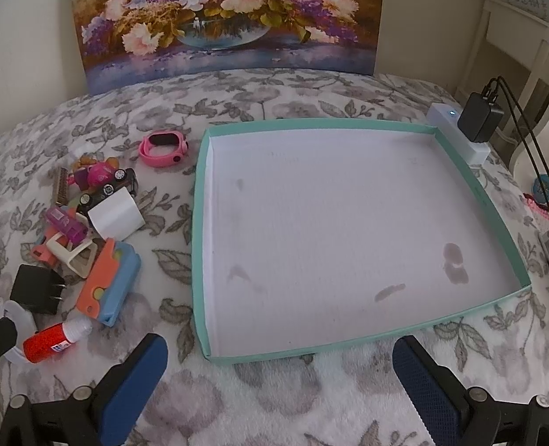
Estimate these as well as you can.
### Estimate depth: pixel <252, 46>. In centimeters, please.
41.8 cm.

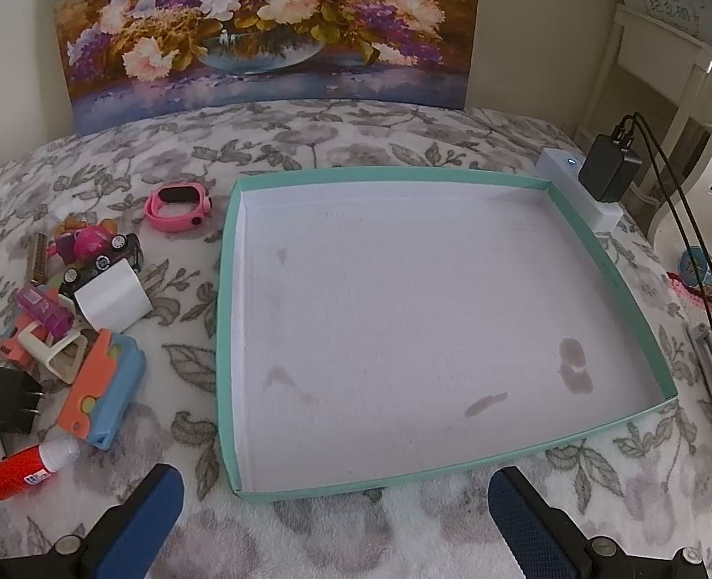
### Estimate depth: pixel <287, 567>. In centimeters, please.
13.4 cm.

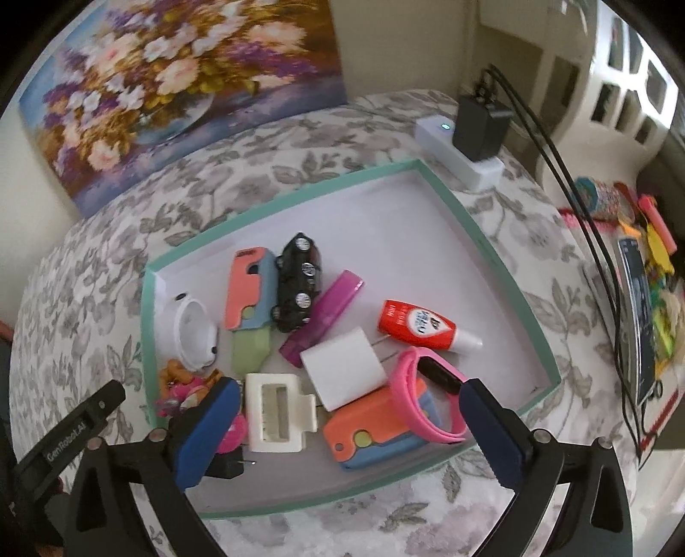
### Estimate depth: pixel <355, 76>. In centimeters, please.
33.9 cm.

